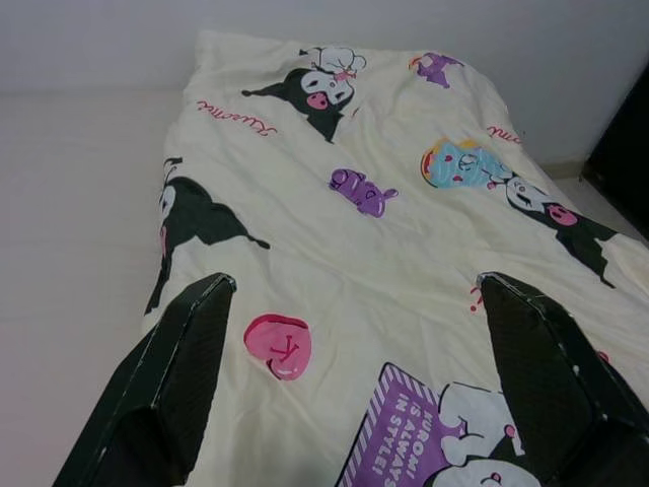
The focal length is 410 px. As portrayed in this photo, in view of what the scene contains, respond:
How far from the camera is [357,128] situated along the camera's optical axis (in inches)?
27.94

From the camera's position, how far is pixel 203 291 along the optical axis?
9.4cm

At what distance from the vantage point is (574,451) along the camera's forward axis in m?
0.071

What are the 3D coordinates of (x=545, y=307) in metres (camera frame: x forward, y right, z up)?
(0.085, 0.045, -0.014)

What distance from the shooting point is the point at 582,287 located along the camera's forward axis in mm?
482

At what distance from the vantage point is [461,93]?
0.759m

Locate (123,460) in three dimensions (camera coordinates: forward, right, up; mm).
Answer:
(64, -32, -34)

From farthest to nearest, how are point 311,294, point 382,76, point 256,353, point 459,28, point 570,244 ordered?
point 459,28
point 382,76
point 570,244
point 311,294
point 256,353

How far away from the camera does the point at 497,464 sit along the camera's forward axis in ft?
1.192

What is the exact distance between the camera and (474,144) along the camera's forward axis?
0.654 m

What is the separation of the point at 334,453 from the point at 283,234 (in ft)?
0.830

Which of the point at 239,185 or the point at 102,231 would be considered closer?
the point at 102,231

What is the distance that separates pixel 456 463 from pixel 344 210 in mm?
322

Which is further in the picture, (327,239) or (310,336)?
(327,239)

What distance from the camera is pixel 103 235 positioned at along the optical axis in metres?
0.476

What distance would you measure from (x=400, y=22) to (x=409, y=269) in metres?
0.609

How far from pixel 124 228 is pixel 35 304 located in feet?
0.389

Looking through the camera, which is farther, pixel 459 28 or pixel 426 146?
pixel 459 28

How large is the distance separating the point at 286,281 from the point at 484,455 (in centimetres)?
25.0

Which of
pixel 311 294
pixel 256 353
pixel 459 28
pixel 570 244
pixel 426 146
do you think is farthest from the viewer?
pixel 459 28

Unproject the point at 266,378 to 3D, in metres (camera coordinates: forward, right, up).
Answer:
(0.368, -0.056, -0.122)

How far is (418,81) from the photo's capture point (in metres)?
0.775

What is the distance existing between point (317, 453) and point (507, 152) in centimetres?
58.1
